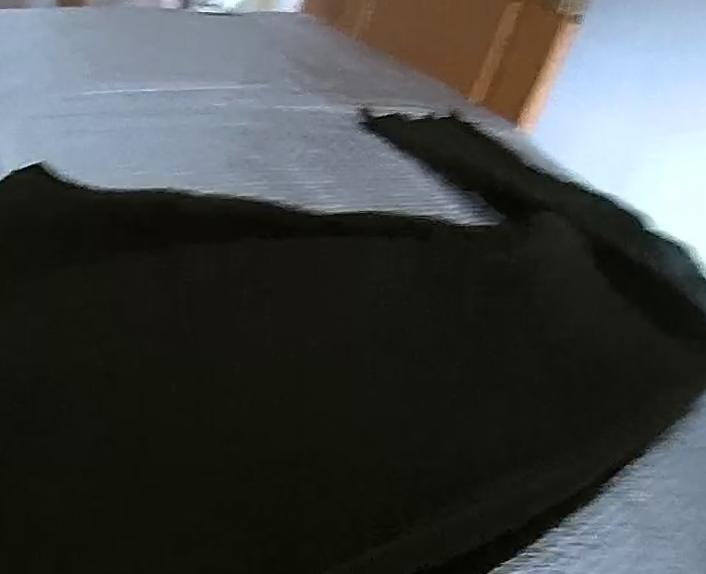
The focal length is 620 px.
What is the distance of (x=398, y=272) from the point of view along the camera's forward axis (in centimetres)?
25.8

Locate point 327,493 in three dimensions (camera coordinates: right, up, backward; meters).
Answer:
(-0.006, -0.053, -0.155)

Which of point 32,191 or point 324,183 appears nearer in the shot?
point 32,191

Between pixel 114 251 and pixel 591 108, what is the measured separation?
1.42 metres

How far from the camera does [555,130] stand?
1474 mm

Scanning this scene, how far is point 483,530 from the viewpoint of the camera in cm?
16.1

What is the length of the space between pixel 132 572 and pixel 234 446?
0.05 m

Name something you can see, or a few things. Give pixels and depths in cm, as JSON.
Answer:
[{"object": "black garment", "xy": [85, 414], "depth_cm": 15.0}]

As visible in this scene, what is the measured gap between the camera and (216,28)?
636 millimetres

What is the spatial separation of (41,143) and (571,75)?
136.9 cm

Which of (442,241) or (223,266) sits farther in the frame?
(442,241)

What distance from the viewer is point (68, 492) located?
5.10 inches

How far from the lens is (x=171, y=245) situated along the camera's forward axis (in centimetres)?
22.4

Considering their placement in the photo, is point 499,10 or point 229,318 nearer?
point 229,318

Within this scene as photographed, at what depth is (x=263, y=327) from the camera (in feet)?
0.66

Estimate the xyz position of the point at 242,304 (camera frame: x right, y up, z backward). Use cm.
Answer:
(-3.7, -0.5, -20.8)

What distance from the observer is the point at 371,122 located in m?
0.46

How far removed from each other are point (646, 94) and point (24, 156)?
1.35 metres
